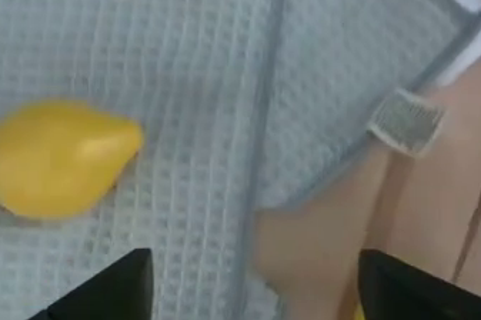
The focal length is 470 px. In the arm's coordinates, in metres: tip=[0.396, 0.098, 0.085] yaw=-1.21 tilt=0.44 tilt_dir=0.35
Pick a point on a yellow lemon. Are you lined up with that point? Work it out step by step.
Yellow lemon: pixel (60, 147)
Spot straight below the gripper: (249, 252)
Gap right in the image ≈ -0.066 m
Gap up in the image ≈ 0.035 m
Image right, in the arm's axes = (cos(yaw), sin(yaw)) = (cos(-1.21), sin(-1.21)) = (0.353, -0.936)
Image up, in the arm's axes = (-sin(yaw), cos(yaw)) = (0.936, 0.353)
Move = gap right · image right + gap up · image up = -0.066 · (0.353, -0.936) + 0.035 · (0.936, 0.353) = (0.009, 0.074) m
Goal = tip + move = (0.396, 0.098) + (0.009, 0.074) = (0.405, 0.172) m
Distance to move = √(0.009² + 0.074²) = 0.075 m
Lined up (within 0.02 m)? 0.075 ≥ 0.02, so no
